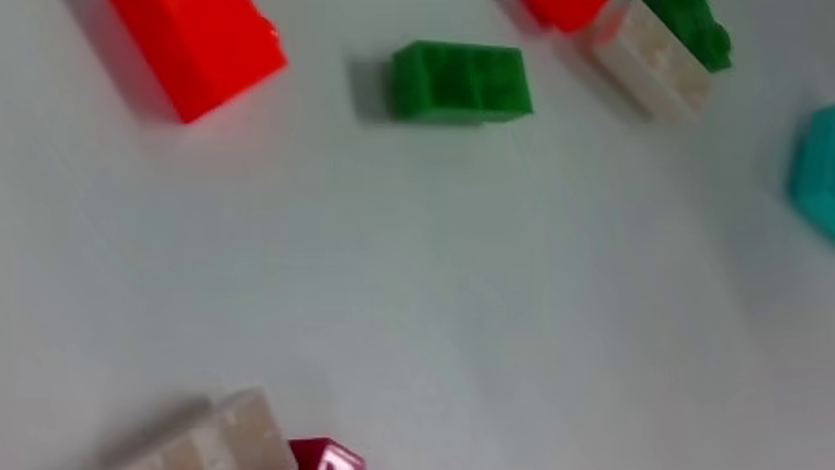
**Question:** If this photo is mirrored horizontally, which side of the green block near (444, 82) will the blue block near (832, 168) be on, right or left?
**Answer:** left

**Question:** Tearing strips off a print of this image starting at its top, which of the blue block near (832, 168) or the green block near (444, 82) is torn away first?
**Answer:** the green block

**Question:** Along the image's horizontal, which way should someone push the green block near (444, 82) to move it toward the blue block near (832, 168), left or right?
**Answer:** right

